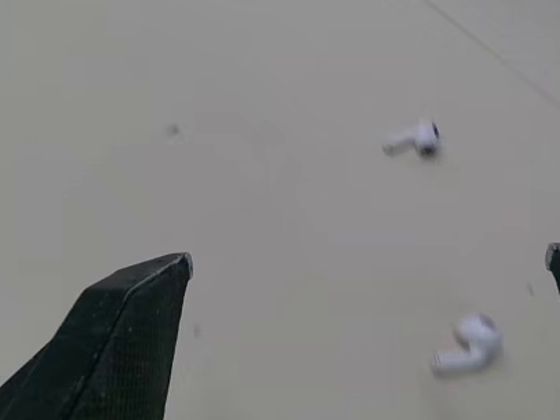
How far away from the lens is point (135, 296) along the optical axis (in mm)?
79

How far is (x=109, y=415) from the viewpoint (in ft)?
0.222

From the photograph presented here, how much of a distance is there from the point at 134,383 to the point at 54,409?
1.6 centimetres

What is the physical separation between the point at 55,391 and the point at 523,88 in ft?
1.100

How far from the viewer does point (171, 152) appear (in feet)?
0.825

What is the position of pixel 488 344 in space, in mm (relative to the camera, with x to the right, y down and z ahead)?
(75, 49, 187)

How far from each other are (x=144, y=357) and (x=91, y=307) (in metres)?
0.011

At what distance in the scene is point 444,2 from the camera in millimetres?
391

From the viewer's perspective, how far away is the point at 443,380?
0.186 m

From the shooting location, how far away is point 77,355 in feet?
0.218

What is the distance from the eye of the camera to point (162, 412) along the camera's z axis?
89 millimetres

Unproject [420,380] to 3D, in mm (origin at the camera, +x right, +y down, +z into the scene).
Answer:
(49, 61, 186)

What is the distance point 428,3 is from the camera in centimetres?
38.8

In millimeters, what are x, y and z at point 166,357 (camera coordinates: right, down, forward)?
(-19, 25, 91)

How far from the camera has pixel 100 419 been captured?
0.065 meters
